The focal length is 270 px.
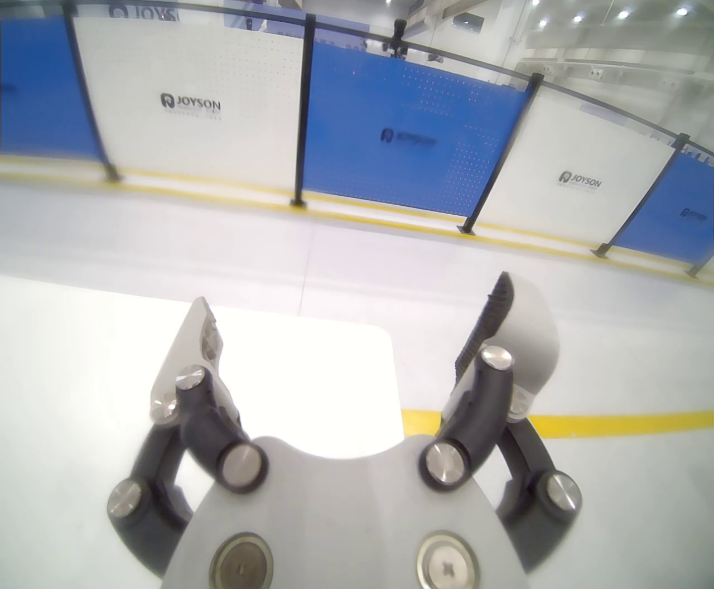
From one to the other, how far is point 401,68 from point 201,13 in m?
1.191

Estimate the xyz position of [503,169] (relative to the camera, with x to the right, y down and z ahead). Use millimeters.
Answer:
(1127, -845, 1983)

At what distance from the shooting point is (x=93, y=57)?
4.891 feet

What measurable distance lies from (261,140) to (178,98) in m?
0.567

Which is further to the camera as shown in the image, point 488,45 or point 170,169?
point 170,169

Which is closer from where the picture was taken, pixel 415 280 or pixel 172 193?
pixel 415 280

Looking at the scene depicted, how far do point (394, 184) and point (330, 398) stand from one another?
6.370 feet

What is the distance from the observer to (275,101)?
5.555 feet

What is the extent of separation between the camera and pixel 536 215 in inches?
87.85

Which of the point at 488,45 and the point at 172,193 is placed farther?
the point at 172,193

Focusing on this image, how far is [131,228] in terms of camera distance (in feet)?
5.155

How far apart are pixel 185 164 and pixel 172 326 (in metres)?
2.046

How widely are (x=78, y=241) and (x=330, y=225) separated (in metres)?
1.491

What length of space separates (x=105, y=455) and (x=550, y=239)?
3.005 metres

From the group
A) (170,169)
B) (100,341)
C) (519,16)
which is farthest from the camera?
(170,169)

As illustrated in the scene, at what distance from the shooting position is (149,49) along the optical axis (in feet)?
4.867

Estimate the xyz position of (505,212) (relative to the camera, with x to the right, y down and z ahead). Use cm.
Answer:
(126.9, -58.0, 221.9)

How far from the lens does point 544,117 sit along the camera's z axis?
174.9 cm

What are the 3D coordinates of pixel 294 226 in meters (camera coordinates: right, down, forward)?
(-0.409, -0.381, 1.848)

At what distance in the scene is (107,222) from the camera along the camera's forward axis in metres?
1.585

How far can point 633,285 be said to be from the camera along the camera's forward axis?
6.624 ft

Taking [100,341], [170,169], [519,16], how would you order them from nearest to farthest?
1. [100,341]
2. [519,16]
3. [170,169]

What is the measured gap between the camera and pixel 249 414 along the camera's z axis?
1.137 feet
